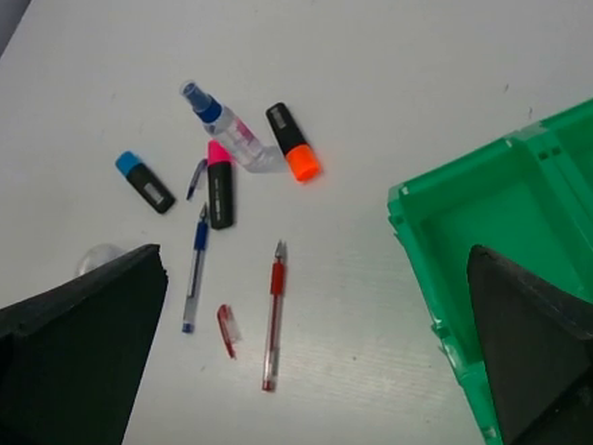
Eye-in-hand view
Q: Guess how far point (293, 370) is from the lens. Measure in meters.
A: 0.462
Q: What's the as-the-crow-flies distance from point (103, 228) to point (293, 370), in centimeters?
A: 29.9
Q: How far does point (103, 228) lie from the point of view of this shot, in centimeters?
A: 62.6
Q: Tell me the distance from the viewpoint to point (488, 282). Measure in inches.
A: 5.1
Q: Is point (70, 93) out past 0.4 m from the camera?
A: Yes.
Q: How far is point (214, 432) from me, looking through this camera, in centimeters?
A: 47.0
